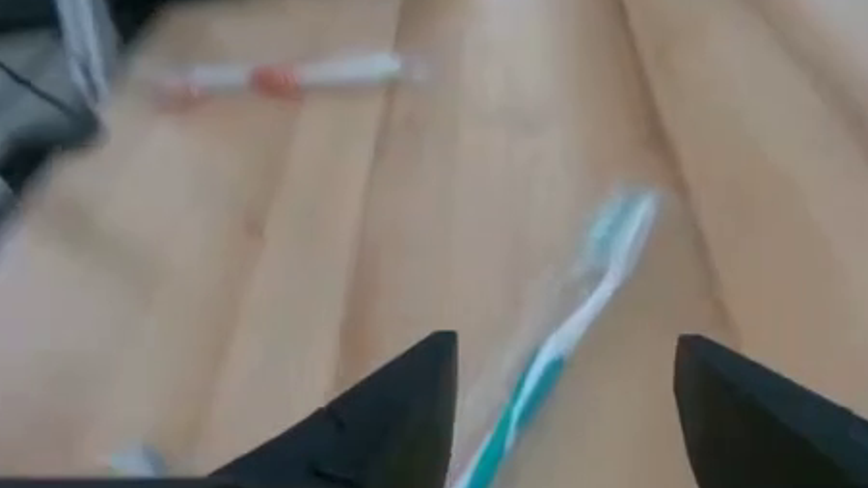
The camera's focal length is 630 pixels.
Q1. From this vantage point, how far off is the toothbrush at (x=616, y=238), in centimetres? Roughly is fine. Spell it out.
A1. Twenty-three centimetres.

